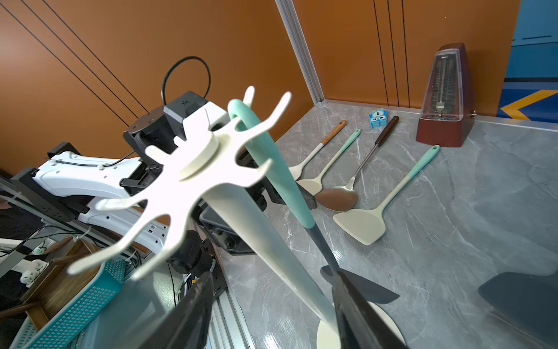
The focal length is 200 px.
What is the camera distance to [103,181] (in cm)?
30.4

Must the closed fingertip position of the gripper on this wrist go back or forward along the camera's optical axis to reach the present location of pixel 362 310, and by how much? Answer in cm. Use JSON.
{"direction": "back", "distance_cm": 2.7}

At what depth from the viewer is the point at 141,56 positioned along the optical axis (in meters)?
0.59

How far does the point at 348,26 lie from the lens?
0.63m

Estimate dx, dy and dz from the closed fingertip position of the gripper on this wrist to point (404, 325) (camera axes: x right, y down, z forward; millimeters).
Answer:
(209, 180, 216)

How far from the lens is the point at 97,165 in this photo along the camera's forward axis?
323 mm

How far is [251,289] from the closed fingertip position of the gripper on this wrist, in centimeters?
44.3

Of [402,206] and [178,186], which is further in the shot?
[402,206]

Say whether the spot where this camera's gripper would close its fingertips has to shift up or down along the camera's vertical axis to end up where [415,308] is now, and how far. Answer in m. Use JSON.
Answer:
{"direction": "down", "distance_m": 0.159}

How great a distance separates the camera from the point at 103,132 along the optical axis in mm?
610

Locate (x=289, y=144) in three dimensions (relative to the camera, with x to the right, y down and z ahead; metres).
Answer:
(0.066, -0.101, 0.814)

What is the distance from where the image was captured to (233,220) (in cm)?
10.8

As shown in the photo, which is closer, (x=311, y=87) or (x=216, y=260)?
(x=216, y=260)

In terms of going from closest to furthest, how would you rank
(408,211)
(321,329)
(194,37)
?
(321,329), (408,211), (194,37)

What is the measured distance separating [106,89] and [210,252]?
55.4cm

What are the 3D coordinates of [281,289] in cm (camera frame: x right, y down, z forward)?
(1.8, 25.0, 44.3)

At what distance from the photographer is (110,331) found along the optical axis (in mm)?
612

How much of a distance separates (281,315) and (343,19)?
0.79m

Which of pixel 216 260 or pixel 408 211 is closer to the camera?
pixel 408 211

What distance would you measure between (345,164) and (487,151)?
29.8 centimetres

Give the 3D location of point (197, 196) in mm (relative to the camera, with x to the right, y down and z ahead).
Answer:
(-31, 10, 80)

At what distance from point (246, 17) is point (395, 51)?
1.665ft

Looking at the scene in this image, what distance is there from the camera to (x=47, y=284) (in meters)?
0.78

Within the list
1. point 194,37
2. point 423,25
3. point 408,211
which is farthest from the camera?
point 194,37

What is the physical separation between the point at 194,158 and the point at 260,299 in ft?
1.51

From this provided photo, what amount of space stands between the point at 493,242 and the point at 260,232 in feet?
1.43

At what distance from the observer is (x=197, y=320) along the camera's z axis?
71mm
